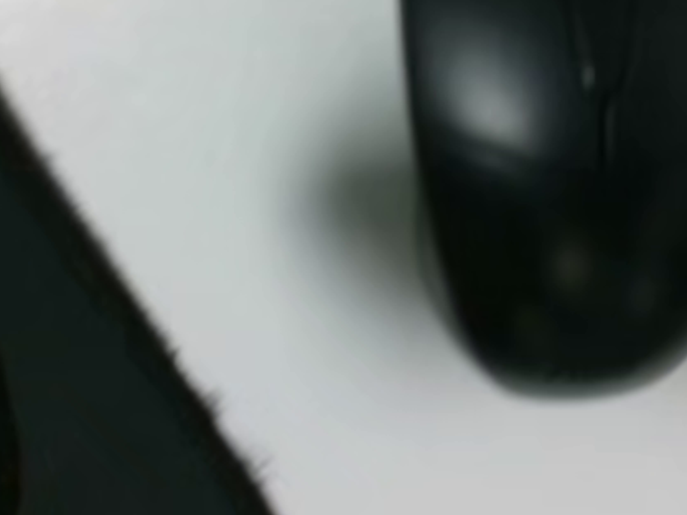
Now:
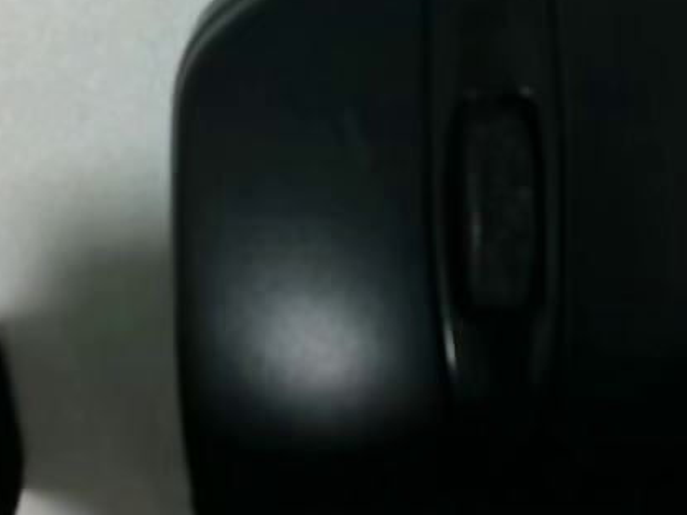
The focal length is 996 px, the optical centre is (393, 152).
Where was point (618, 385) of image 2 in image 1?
[662, 38]
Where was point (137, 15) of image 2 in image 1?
out of view
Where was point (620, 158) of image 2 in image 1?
out of view
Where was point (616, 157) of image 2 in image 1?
out of view
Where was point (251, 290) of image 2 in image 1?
out of view
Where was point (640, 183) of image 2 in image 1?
out of view
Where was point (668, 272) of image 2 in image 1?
out of view
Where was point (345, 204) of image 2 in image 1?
out of view
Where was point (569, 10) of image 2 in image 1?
out of view
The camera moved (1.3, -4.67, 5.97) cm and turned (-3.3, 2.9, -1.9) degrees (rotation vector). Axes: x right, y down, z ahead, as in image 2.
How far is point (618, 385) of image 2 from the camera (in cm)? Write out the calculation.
Same point in image 1: (662, 38)
Lens distortion: small
With the camera's turn undone = (662, 38) rotated by (3.3, -2.9, 1.9) degrees = (615, -11)
Disparity in y = -11 − 385 = -396 px
Pixels from centre = -11 − 152 = -163 px
Depth = (focal length × move down − pixels from centre × move ahead) / disparity = (996 × (-4.67) − (-163) × 5.97) / (-396) = (-4651.32 − (-973.11)) / (-396) = -3678.21 / (-396) = 9.3 cm
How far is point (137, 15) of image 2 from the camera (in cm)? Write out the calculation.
Same point in image 1: out of view, so can't triangulate
Depth by eye ≈ 10.5 cm
